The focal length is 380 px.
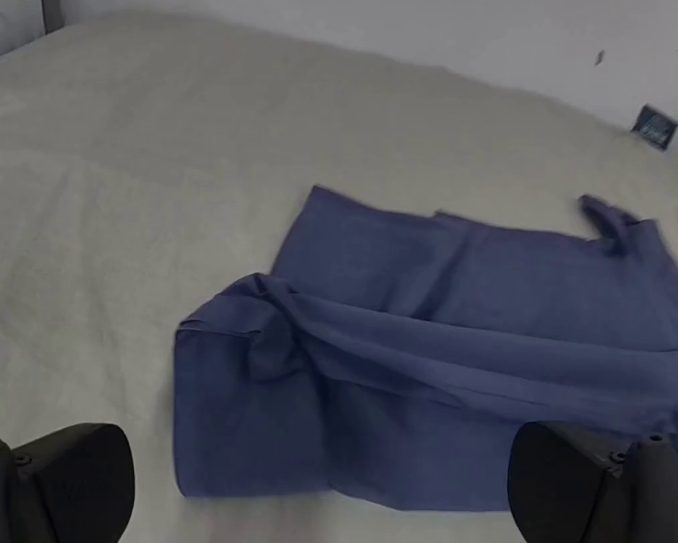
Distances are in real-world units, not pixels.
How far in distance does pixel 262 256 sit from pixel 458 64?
84.6 cm

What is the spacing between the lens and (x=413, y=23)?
0.793 m

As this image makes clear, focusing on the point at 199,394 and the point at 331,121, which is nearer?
the point at 199,394

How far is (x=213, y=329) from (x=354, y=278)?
0.115m

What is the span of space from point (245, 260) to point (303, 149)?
0.182 m

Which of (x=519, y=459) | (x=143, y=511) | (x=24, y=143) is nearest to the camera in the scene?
(x=519, y=459)

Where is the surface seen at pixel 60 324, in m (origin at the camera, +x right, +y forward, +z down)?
(-0.198, 0.221, 0.041)

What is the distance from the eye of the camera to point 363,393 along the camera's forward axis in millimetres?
234

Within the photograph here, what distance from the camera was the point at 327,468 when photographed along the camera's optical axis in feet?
0.661

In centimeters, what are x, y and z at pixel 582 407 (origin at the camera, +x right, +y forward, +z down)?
(19.2, 24.8, 11.0)

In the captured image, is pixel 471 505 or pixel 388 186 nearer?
pixel 471 505

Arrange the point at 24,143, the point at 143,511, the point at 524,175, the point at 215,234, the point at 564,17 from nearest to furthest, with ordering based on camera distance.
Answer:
1. the point at 143,511
2. the point at 215,234
3. the point at 24,143
4. the point at 524,175
5. the point at 564,17

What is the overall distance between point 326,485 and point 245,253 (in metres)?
0.184

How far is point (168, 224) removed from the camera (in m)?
0.300

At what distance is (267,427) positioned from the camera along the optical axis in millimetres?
210

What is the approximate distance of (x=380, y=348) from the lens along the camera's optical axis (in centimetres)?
24.4

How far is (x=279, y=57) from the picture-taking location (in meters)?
0.636

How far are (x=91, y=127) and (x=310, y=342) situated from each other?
37.8 cm

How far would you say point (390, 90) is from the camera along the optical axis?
61.5 cm

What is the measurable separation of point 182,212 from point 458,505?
310mm

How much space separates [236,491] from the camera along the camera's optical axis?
183 millimetres

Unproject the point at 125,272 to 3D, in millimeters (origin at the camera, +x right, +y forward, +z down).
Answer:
(-164, 261, 3)

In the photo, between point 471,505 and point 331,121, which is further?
point 331,121
